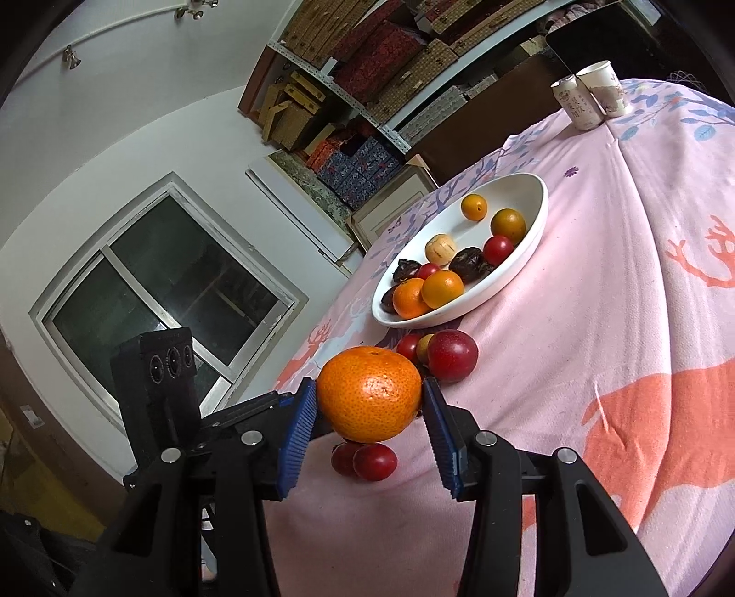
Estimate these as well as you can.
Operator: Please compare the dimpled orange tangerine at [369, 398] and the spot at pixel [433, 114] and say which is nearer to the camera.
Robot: the dimpled orange tangerine at [369, 398]
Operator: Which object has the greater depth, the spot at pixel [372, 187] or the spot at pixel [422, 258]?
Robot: the spot at pixel [372, 187]
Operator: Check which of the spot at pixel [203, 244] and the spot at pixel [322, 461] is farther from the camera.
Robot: the spot at pixel [203, 244]
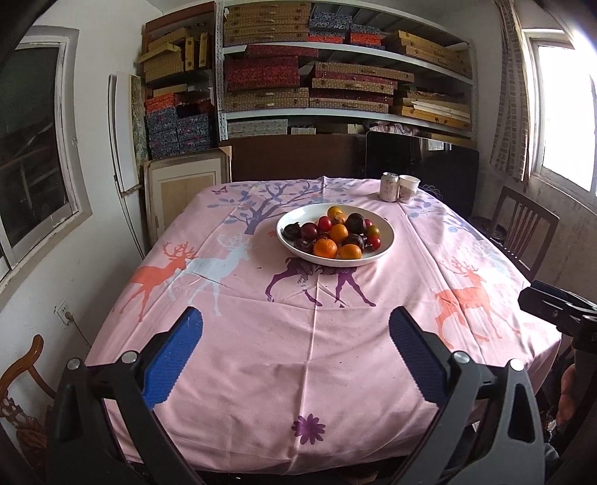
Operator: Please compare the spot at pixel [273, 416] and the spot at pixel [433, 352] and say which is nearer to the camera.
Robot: the spot at pixel [433, 352]
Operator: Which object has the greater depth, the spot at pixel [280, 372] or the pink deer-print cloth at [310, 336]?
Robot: the pink deer-print cloth at [310, 336]
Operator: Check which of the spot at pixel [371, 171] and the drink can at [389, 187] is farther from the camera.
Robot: the spot at pixel [371, 171]
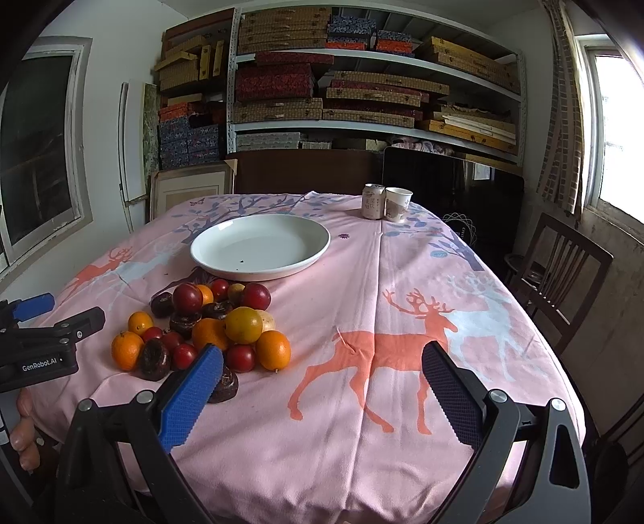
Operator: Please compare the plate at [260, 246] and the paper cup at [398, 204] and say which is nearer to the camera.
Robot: the plate
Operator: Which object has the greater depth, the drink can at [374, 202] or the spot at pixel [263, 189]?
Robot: the spot at pixel [263, 189]
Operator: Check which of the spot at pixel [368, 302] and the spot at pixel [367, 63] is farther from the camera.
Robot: the spot at pixel [367, 63]
